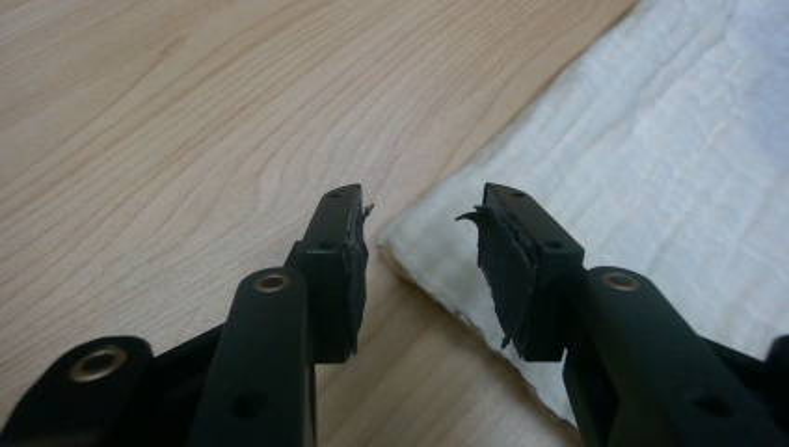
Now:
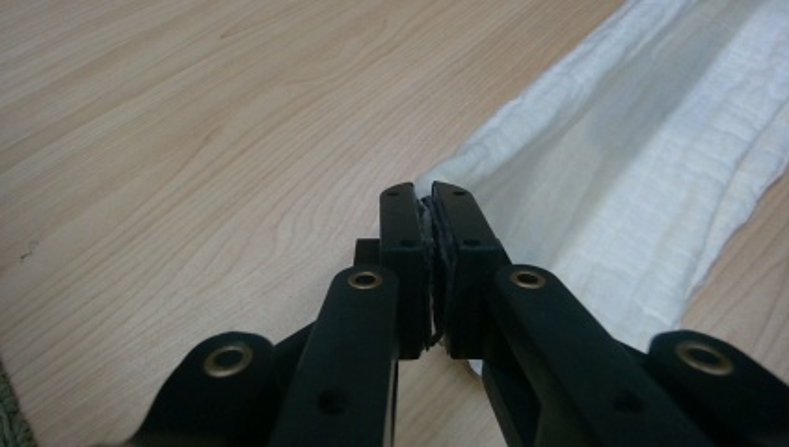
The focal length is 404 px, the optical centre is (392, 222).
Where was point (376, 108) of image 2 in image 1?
[391, 28]
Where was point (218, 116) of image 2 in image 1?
[180, 23]
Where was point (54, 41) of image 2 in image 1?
out of view
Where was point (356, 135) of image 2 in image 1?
[365, 60]
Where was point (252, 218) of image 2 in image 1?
[225, 162]
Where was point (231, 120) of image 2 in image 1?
[198, 29]
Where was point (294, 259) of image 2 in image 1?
[283, 220]
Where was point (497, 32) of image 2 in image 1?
out of view
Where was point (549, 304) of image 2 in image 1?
on the gripper
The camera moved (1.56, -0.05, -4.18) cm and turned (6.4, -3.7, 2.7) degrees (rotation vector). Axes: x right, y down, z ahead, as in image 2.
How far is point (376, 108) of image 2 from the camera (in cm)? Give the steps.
In image 1: (391, 28)
Lens distortion: small
Corrected for the turn = (391, 28) rotated by (-6.4, 3.7, -2.7) degrees = (409, 80)
Parallax in x = 409 - 376 = 33 px
Pixels from centre = 409 - 392 = 17 px
Depth = (focal length * move right - pixels from centre * move ahead) / parallax = (404 * 1.56 - 17 * (-4.18)) / 33 = (630.24 - (-71.06)) / 33 = 701.3 / 33 = 21.3 cm
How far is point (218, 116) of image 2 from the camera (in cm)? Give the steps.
In image 1: (180, 23)
Lens distortion: small
Corrected for the turn = (180, 23) rotated by (-6.4, 3.7, -2.7) degrees = (213, 90)
Parallax in y = 90 - 116 = -26 px
Pixels from centre = 90 - 222 = -132 px
Depth = (focal length * move down - pixels from centre * move ahead) / parallax = (404 * (-0.05) - (-132) * (-4.18)) / (-26) = (-20.2 - 551.76) / (-26) = -571.96 / (-26) = 22.0 cm
